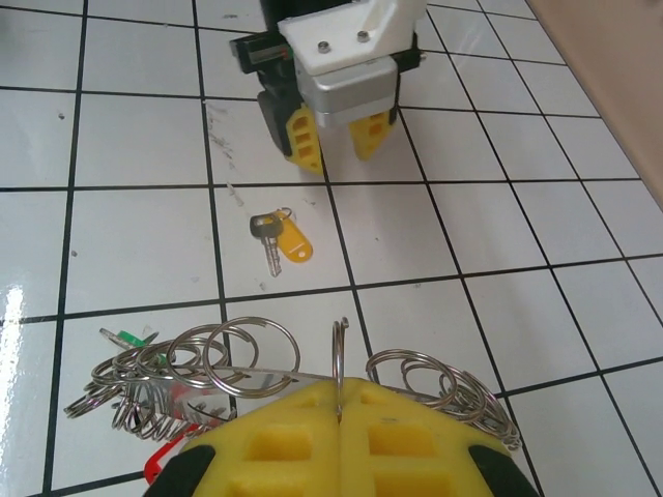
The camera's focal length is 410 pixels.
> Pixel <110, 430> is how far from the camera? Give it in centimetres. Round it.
It's roughly 24 cm from the lens.
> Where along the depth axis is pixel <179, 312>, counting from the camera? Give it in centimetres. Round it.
It's about 28 cm away.
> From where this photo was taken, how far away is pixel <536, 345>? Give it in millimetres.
Depth: 338 mm.
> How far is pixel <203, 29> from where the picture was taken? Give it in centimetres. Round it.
About 42 cm.
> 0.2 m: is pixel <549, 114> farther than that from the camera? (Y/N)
Y
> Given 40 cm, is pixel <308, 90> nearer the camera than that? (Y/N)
Y
